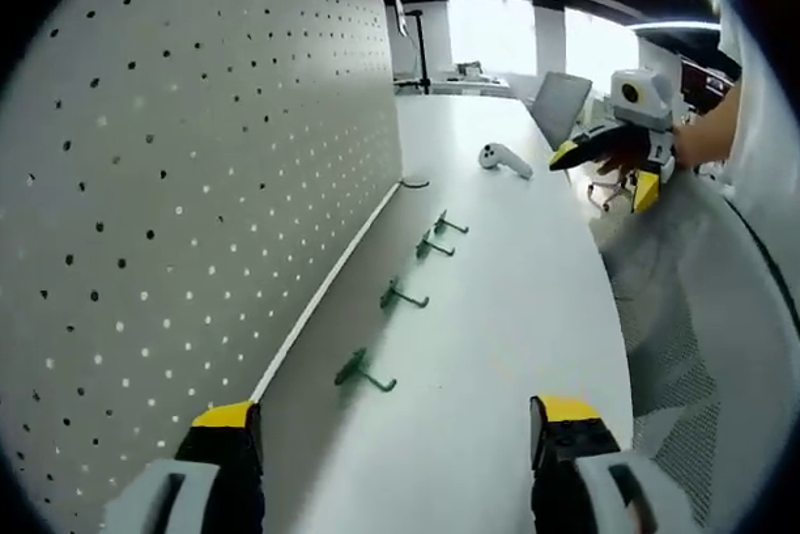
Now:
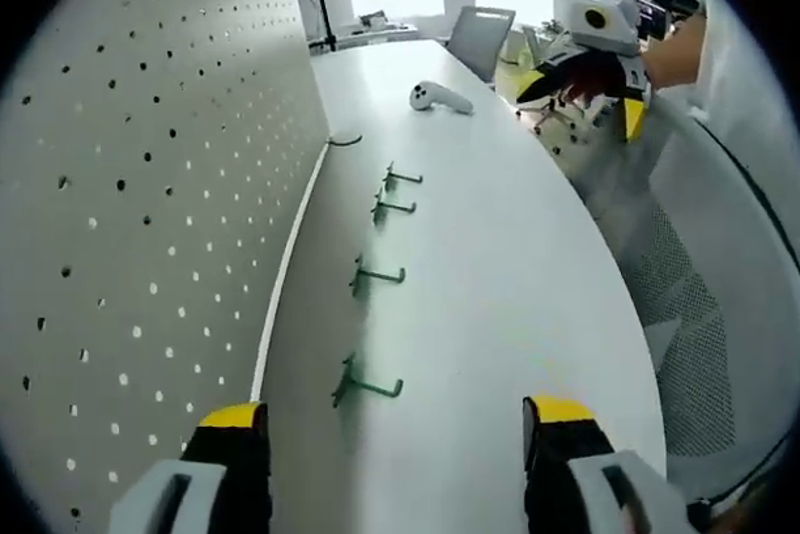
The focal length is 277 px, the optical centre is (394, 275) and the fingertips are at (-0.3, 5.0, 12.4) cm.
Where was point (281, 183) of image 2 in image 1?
[341, 216]
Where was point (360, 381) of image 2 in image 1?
[364, 372]
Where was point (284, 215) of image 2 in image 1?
[336, 243]
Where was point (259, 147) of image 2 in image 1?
[331, 175]
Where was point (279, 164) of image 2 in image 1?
[345, 195]
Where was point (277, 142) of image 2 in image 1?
[352, 173]
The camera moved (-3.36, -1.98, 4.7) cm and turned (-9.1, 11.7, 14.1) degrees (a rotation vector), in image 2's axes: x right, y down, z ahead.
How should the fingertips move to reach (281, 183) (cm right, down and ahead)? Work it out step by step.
Match in image 1: (341, 216)
Lens distortion: too large to triangulate
Depth by eye ≈ 26.4 cm
Right of the camera ≈ -12.0 cm
Down from the camera ≈ -9.7 cm
Offset = (right, down, depth) − fingertips = (-12.0, -9.7, 26.4) − (-0.3, 5.0, 12.4) = (-11.7, -14.7, 14.0) cm
Between the fingers? no
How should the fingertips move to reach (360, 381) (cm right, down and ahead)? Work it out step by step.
Match in image 1: (364, 372)
Lens distortion: small
Corrected for the turn = (364, 372) rotated by (9.1, -11.7, -14.1) degrees = (327, 339)
Shift in y = 339 − 381 = -42 px
Pixels from centre = 339 − 275 = 64 px
Depth = (focal length × move down − pixels from centre × move ahead) ÷ shift = (277 × (-1.98) − 64 × 4.7) ÷ (-42) = (-548.46 − 300.8) ÷ (-42) = -849.26 ÷ (-42) = 20.2 cm
Right of the camera ≈ -2.7 cm
Down from the camera ≈ 8.2 cm
Offset = (right, down, depth) − fingertips = (-2.7, 8.2, 20.2) − (-0.3, 5.0, 12.4) = (-2.4, 3.2, 7.8) cm
Between the fingers? no
